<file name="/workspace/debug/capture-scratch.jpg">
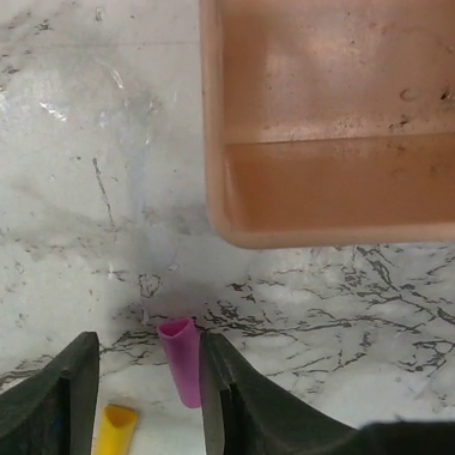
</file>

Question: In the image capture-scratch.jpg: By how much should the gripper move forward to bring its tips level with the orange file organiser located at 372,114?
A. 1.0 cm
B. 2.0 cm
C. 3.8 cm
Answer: C.

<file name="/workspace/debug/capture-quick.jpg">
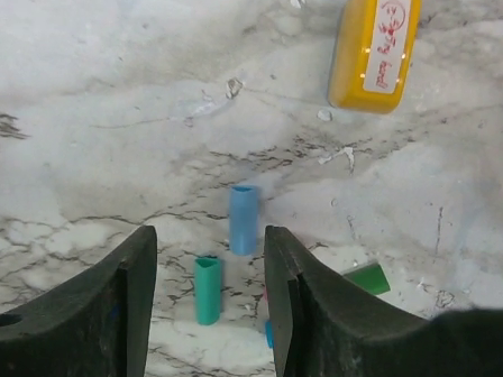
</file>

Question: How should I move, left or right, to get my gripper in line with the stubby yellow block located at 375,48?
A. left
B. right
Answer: B.

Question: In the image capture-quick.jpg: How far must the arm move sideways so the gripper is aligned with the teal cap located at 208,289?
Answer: left by 0.4 cm

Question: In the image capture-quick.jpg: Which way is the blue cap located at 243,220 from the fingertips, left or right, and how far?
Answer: right by 1.3 cm

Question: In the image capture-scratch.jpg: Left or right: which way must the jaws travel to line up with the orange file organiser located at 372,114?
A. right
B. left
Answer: A.

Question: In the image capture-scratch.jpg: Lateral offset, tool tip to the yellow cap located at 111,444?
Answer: left by 1.5 cm

